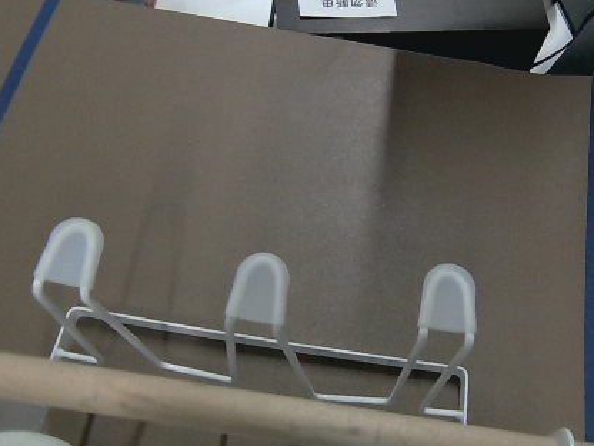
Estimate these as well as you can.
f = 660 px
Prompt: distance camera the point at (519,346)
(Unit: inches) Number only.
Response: 15.2

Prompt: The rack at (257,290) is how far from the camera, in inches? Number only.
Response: 9.3

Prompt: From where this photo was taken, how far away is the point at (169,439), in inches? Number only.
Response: 14.3

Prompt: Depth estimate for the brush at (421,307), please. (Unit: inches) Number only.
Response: No brush in this image.

